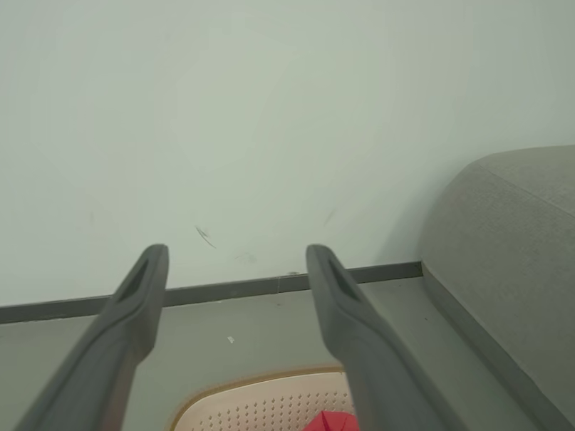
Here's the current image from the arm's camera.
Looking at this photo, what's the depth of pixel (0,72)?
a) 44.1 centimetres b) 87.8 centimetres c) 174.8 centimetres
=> a
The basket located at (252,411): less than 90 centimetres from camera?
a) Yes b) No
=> a
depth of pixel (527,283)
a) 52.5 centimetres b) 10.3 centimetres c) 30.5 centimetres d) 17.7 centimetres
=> a
